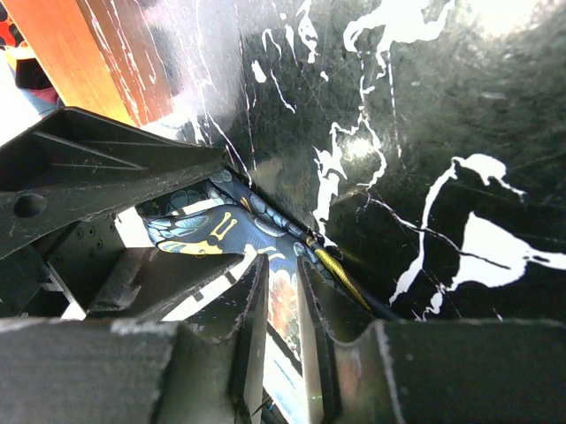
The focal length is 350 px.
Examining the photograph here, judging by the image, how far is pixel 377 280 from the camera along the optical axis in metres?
0.112

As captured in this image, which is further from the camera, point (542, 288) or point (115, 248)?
point (115, 248)

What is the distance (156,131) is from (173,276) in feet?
0.486

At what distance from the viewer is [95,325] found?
34 mm

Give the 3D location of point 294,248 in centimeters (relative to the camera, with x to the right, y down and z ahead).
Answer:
(0.4, 1.4, 14.6)

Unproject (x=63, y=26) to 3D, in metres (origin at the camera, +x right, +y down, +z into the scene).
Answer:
(-0.185, -0.158, 0.284)

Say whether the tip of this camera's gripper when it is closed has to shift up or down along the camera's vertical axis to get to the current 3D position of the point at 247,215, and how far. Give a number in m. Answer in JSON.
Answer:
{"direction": "up", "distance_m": 0.020}

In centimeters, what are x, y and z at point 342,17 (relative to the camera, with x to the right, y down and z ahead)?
(1.1, -4.0, 6.8)

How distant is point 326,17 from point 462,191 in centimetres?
4.5

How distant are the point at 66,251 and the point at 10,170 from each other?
5.0 centimetres

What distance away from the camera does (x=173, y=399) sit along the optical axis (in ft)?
0.141

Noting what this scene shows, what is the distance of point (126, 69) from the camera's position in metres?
0.255

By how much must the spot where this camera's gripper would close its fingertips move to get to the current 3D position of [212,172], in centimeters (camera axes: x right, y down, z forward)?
(-3.2, -3.9, 0.9)

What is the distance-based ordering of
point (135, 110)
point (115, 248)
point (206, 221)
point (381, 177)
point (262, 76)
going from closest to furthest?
1. point (381, 177)
2. point (262, 76)
3. point (206, 221)
4. point (115, 248)
5. point (135, 110)

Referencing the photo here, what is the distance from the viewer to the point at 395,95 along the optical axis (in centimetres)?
6.8

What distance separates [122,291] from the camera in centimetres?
18.7

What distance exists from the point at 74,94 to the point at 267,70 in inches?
11.69

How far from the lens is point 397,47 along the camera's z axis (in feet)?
0.202

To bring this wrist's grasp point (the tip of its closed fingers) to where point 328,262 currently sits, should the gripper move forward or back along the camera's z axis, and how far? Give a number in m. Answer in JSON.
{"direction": "back", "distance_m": 0.022}

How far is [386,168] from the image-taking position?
3.19 inches

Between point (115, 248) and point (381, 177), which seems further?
point (115, 248)

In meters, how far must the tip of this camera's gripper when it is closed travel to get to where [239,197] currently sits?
0.043

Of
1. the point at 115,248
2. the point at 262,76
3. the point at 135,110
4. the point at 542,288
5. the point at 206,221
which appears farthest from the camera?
the point at 135,110

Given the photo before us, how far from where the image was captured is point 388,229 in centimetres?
9.3

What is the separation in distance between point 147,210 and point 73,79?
0.689ft

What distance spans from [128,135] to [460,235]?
0.151 meters

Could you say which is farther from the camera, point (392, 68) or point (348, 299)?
point (348, 299)
